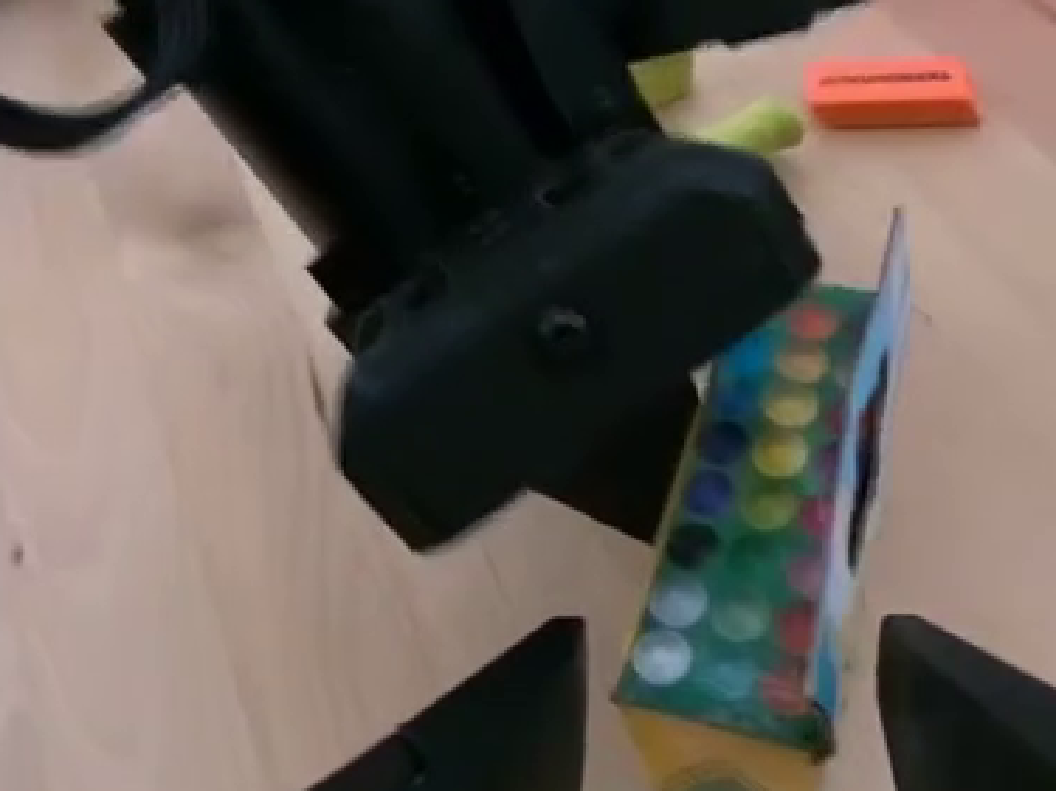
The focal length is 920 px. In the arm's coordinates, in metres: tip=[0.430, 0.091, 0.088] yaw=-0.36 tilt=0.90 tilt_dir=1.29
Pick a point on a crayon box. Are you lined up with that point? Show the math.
Crayon box: at (767, 575)
Spot straight below the gripper: (745, 671)
Error right in the image ≈ 0.003 m
Error up in the image ≈ 0.014 m
Image right, in the arm's axes = (cos(yaw), sin(yaw)) = (cos(-0.36), sin(-0.36)) = (0.936, -0.352)
Image up, in the arm's axes = (-sin(yaw), cos(yaw)) = (0.352, 0.936)
Move = error right · image right + error up · image up = 0.003 · (0.936, -0.352) + 0.014 · (0.352, 0.936) = (0.008, 0.012) m
Goal = tip + move = (0.430, 0.091) + (0.008, 0.012) = (0.438, 0.103) m
Length of the move = √(0.008² + 0.012²) = 0.014 m
Lined up (within 0.02 m)? 0.014 < 0.02, so yes
